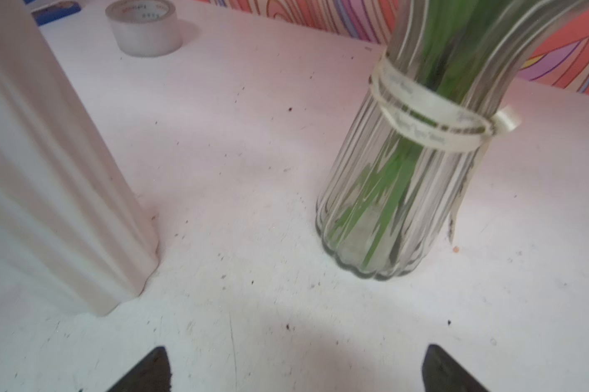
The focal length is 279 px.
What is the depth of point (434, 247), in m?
0.268
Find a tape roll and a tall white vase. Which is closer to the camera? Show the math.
Tape roll: at (142, 26), depth ≈ 40.5 cm
Tall white vase: at (22, 148), depth ≈ 11.6 cm
Depths: 11.6 < 40.5
Answer: tall white vase
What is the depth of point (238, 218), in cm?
27.0
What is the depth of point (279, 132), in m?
0.350
